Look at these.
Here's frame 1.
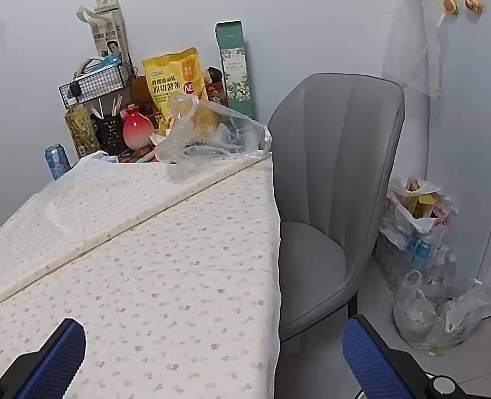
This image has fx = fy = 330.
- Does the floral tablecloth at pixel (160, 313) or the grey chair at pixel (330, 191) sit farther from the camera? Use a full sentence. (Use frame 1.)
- Of the floral tablecloth at pixel (160, 313) and the grey chair at pixel (330, 191), the more distant from the viewpoint is the grey chair.
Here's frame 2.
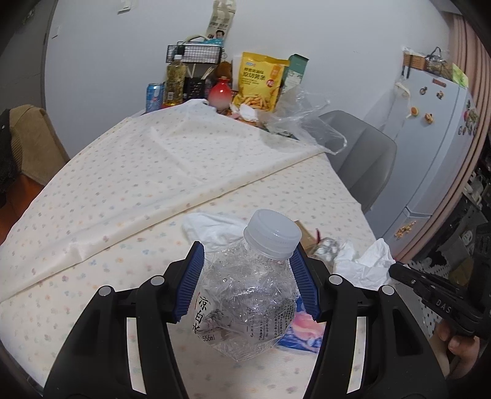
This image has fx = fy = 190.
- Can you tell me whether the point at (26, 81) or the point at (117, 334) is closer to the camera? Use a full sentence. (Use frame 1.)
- Looking at the point at (26, 81) and the point at (117, 334), what sits nearer the lens is the point at (117, 334).
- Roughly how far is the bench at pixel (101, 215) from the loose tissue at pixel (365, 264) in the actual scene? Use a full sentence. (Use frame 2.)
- The estimated distance from the loose tissue at pixel (365, 264) to the bench at pixel (101, 215) is 35.6cm.
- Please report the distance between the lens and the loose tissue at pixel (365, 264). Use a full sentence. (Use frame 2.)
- Along the camera's viewing axis, the loose tissue at pixel (365, 264) is 17.8cm out.
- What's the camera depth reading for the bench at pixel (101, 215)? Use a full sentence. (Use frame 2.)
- The bench at pixel (101, 215) is at a depth of 21.7cm.
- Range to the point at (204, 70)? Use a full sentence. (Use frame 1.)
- Looking through the camera, the point at (204, 70) is about 113.4cm away.
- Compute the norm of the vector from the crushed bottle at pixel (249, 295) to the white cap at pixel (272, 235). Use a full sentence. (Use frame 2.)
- Between the crushed bottle at pixel (249, 295) and the white cap at pixel (272, 235), the distance is 4.0cm.
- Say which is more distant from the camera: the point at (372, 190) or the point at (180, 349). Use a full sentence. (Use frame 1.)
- Out of the point at (372, 190) and the point at (180, 349), the one further from the camera is the point at (372, 190).
